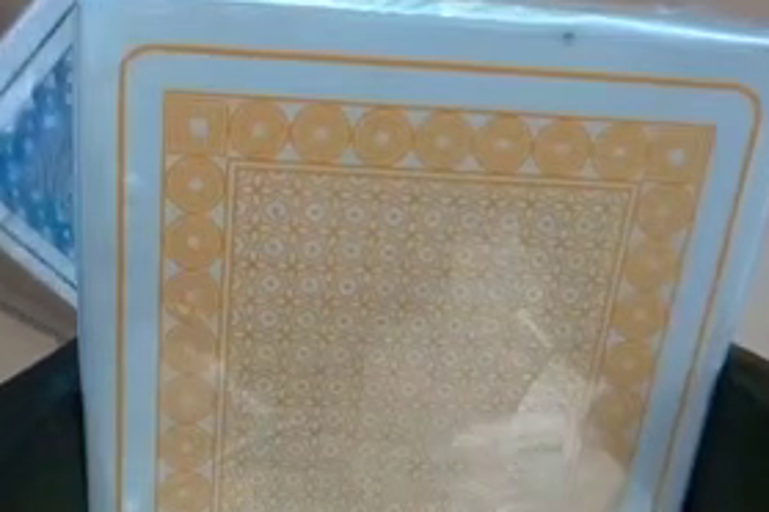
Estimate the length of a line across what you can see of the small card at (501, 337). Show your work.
True size ≈ 6.6 cm
Endpoints: (81, 337), (731, 337)
Size in the image = 731 - 81 = 650 px
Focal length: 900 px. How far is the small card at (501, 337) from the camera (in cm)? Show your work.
Distance = focal length · true size / size in the image = 900 · 6.6 / 650 = 9.1 cm
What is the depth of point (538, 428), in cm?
9.4
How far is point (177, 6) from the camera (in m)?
0.080
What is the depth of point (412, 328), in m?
0.091
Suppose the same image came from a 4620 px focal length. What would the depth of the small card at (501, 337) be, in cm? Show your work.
Distance = focal length · true size / size in the image = 4620 · 6.6 / 650 = 46.9 cm
